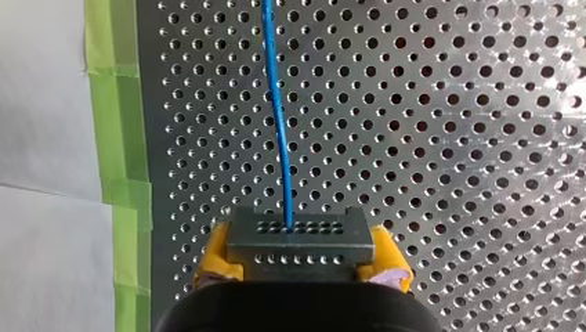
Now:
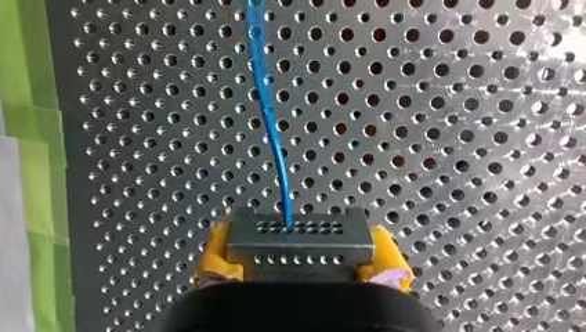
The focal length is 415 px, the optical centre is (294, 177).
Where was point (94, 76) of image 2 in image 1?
[181, 156]
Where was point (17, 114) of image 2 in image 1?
[112, 185]
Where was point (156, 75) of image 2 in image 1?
[233, 155]
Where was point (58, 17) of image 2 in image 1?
[153, 109]
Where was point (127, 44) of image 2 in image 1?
[210, 131]
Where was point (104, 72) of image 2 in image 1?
[189, 153]
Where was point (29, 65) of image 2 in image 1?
[126, 146]
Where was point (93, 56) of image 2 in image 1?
[181, 139]
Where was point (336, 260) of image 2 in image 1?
moved
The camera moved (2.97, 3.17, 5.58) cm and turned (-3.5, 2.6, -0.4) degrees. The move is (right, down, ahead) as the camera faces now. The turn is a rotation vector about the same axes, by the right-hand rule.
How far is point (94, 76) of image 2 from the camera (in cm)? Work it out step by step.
Same point in image 1: (181, 156)
Lens distortion: small
With the camera's turn undone = (181, 156) rotated by (3.5, -2.6, 0.4) degrees = (160, 129)
Parallax in x = 160 − 94 = 66 px
Pixels from centre = 160 − 294 = -134 px
Depth = (focal length × move right − pixels from centre × move ahead) / parallax = (415 × 2.97 − (-134) × 5.58) / 66 = (1232.55 − (-747.72)) / 66 = 1980.27 / 66 = 30.0 cm
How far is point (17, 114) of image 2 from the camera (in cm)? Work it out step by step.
Same point in image 1: (112, 185)
Lens distortion: small
With the camera's turn undone = (112, 185) rotated by (3.5, -2.6, 0.4) degrees = (89, 158)
Parallax in x = 89 − 17 = 72 px
Pixels from centre = 89 − 294 = -205 px
Depth = (focal length × move right − pixels from centre × move ahead) / parallax = (415 × 2.97 − (-205) × 5.58) / 72 = (1232.55 − (-1143.9)) / 72 = 2376.45 / 72 = 33.0 cm
